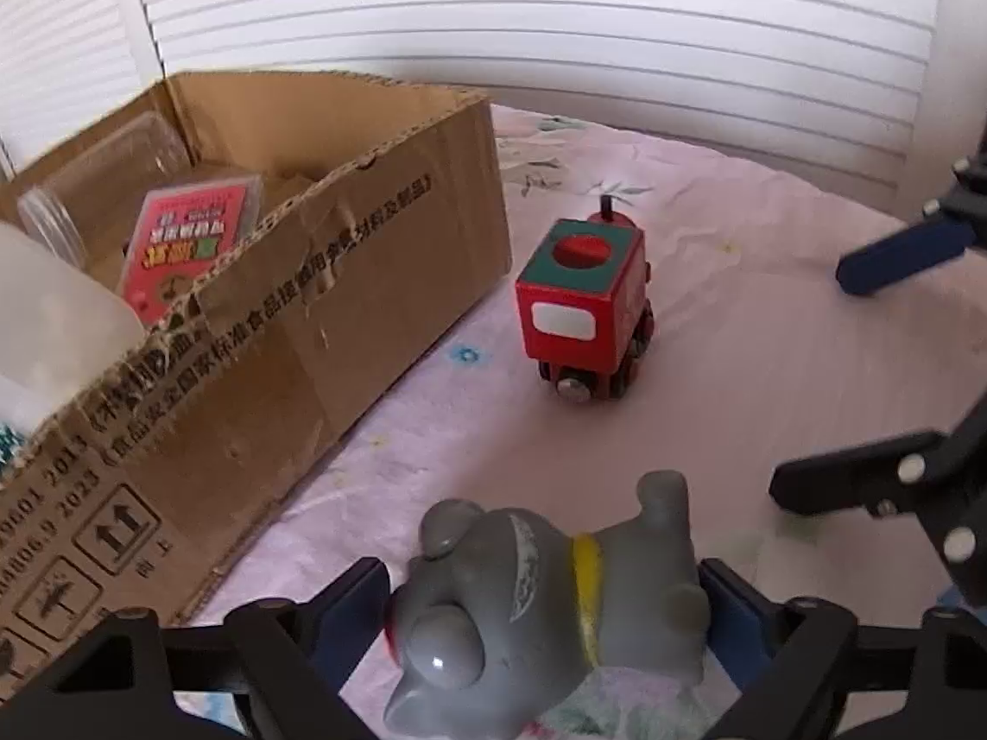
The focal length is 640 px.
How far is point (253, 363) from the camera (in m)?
0.150
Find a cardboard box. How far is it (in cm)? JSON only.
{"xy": [139, 494], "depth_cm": 13.2}
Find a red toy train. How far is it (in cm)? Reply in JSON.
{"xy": [580, 291], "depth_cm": 16.6}
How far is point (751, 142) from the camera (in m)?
0.423
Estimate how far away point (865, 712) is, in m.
0.136
